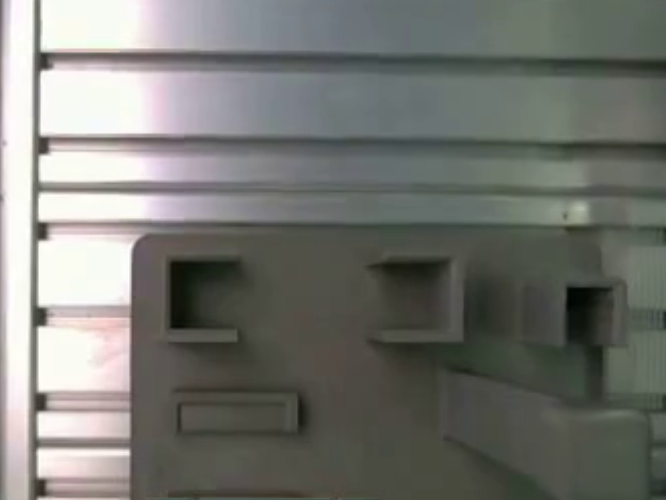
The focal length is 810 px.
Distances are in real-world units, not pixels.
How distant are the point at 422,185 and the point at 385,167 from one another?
19 mm

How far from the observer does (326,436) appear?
0.37 m

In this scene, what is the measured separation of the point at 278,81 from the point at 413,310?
0.407 ft

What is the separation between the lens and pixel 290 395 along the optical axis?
1.167 ft

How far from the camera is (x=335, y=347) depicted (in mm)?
372

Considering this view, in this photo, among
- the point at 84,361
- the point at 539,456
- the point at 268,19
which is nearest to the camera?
the point at 539,456

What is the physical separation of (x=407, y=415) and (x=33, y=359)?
0.576 feet

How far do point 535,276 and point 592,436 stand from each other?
0.507ft

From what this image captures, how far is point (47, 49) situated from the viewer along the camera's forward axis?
36.7 centimetres

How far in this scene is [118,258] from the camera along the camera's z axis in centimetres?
36.6

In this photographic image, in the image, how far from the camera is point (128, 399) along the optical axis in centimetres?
36.2

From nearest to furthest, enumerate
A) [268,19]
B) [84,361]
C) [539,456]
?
[539,456]
[84,361]
[268,19]

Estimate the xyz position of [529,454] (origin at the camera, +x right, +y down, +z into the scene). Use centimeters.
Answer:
(6.2, 6.6, 26.8)

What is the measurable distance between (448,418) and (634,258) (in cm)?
12.0

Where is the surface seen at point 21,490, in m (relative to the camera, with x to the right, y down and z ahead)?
(-0.144, 0.112, 0.351)

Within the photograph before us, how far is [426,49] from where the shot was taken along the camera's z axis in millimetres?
395

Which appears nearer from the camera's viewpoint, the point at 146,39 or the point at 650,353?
the point at 146,39

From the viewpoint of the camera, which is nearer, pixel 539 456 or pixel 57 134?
pixel 539 456

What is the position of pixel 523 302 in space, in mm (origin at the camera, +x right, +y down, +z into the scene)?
(85, 24, 381)

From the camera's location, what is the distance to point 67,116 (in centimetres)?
36.6

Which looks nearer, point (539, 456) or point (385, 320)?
point (539, 456)

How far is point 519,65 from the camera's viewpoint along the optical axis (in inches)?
15.91

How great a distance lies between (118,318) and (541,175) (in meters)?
0.21
